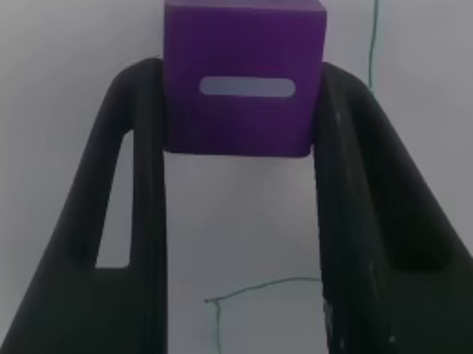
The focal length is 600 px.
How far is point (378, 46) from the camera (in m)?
0.148
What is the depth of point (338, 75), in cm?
11.7
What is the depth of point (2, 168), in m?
0.160
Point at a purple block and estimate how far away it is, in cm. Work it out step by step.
Pixel: (240, 31)
Endpoints: (164, 70), (319, 76)
Size in the image = sqrt((319 - 164)^2 + (76 - 70)^2) = 155 px
True size ≈ 3.0 cm
Depth = focal length * true size / size in the image = 600 * 3.0 / 155 = 11.6 cm
